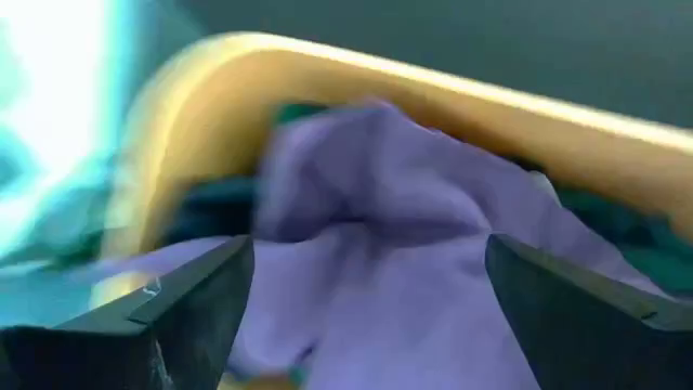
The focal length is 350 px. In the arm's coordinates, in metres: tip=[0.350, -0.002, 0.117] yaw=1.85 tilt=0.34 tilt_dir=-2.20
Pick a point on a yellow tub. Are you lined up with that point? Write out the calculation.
Yellow tub: pixel (214, 93)
Where the gripper would land: (391, 230)
Offset right in the image ≈ -0.066 m
Offset up in the image ≈ 0.054 m
Image right, in the arm's axes = (cos(yaw), sin(yaw)) = (cos(1.85), sin(1.85)) = (-0.276, 0.961)
Image up, in the arm's axes = (-sin(yaw), cos(yaw)) = (-0.961, -0.276)
Move = offset right × image right + offset up × image up = -0.066 × (-0.276, 0.961) + 0.054 × (-0.961, -0.276) = (-0.034, -0.078) m
New position = tip + move = (0.350, -0.002) + (-0.034, -0.078) = (0.316, -0.080) m
Distance to move = √((-0.034)² + (-0.078)²) = 0.085 m
Lined up (within 0.02 m)? 0.085 ≥ 0.02, so no
